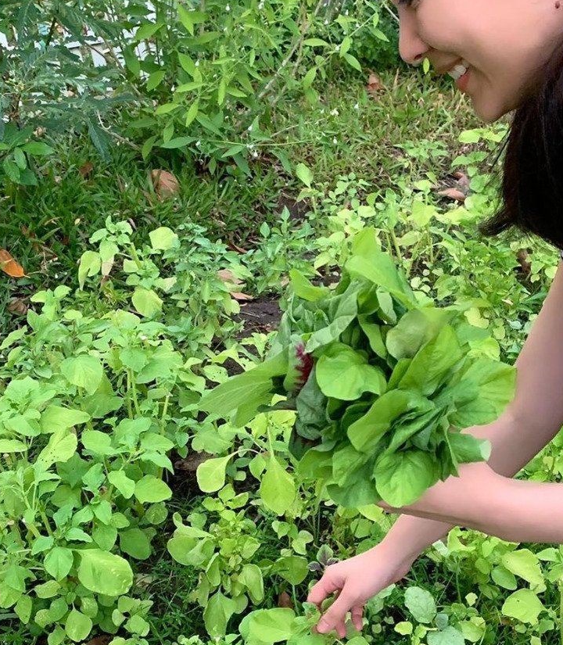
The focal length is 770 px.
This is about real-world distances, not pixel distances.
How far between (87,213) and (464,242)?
131 cm

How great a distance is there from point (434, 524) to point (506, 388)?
0.56m

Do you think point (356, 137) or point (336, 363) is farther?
point (356, 137)

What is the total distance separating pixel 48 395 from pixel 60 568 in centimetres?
35

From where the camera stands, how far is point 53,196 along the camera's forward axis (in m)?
2.73

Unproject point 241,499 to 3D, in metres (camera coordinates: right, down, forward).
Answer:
(-0.09, 0.38, 1.65)

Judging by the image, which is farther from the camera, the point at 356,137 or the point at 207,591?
the point at 356,137

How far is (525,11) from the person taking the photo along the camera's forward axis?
101cm

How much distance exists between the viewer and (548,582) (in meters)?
1.68

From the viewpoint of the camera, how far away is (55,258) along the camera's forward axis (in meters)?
2.64

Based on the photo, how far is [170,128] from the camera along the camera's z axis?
2.76 m

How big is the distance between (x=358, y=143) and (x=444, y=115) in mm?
520

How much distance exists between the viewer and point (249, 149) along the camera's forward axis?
3077 millimetres

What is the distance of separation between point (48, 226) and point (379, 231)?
3.73ft

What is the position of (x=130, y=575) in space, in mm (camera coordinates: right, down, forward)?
(-278, 468, 1422)

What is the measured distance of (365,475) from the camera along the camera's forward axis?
32.8 inches

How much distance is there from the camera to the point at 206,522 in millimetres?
1879

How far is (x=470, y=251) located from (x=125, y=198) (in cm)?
125

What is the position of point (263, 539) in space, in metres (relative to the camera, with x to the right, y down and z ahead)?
(-0.04, 0.51, 1.82)

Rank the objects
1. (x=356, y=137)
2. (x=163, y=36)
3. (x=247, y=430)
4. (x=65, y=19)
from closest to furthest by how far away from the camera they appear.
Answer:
(x=247, y=430)
(x=65, y=19)
(x=163, y=36)
(x=356, y=137)

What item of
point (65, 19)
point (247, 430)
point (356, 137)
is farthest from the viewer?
point (356, 137)

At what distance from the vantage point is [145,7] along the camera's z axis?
2.57 meters

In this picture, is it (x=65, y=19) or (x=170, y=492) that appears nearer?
(x=170, y=492)
